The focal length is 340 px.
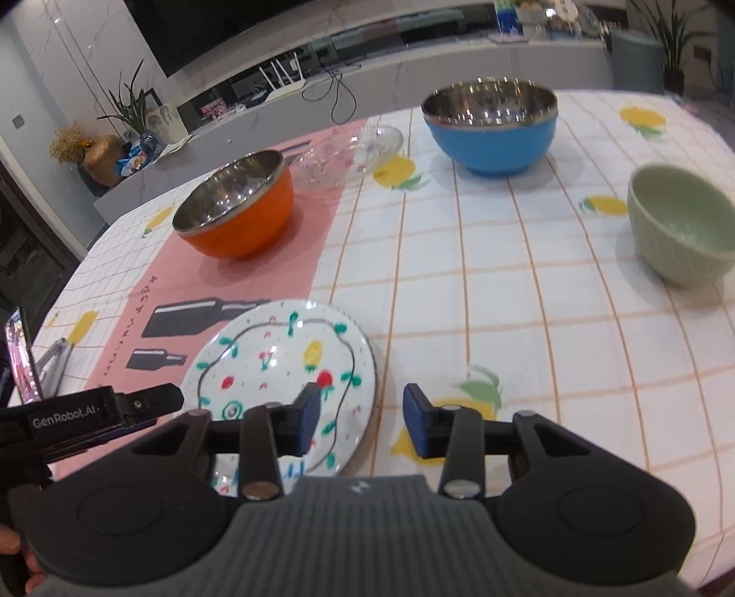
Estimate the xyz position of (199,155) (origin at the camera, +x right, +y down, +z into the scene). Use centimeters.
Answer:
(-85.8, -81.1, 154.8)

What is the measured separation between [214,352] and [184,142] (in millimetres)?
1786

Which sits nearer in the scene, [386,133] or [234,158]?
[386,133]

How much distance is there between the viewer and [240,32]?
115.4cm

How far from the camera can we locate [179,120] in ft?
5.174

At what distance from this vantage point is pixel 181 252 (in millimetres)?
403

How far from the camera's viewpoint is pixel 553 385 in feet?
0.539

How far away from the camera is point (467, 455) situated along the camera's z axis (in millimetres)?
68

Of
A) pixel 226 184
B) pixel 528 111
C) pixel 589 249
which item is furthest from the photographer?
pixel 226 184

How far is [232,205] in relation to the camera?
0.336m

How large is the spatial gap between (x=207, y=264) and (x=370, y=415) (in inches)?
10.95

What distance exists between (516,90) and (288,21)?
1.559m

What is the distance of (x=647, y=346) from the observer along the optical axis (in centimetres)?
15.2

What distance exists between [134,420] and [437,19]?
5.907 feet

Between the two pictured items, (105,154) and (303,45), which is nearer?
(303,45)

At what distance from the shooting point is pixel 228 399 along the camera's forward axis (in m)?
0.210

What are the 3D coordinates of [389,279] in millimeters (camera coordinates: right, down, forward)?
(20, -22, 252)

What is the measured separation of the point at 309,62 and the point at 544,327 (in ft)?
5.596

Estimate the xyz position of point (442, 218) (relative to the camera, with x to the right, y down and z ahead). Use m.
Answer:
(0.067, -0.075, 0.275)

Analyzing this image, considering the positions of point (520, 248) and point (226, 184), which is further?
point (226, 184)

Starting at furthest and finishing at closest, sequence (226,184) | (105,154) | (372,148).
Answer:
(105,154), (372,148), (226,184)

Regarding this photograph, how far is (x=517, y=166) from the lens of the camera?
0.853ft

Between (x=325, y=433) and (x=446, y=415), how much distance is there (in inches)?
3.86
